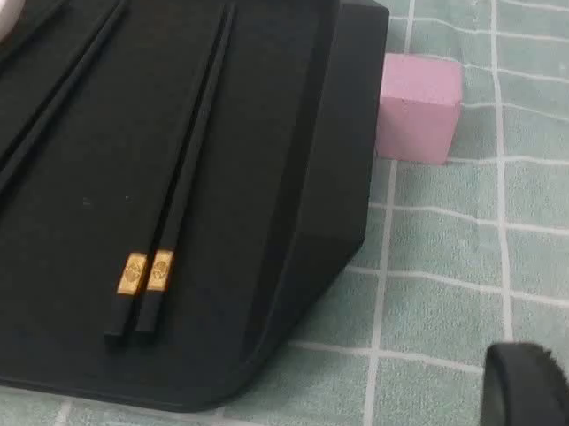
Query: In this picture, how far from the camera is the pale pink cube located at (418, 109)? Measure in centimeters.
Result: 34.6 centimeters
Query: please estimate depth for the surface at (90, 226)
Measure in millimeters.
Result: 314 millimeters
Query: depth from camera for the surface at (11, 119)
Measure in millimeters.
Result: 358 millimeters
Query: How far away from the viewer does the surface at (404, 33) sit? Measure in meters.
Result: 0.451 meters
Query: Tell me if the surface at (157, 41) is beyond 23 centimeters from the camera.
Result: Yes
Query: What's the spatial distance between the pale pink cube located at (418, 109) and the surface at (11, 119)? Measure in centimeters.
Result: 18.0 centimeters
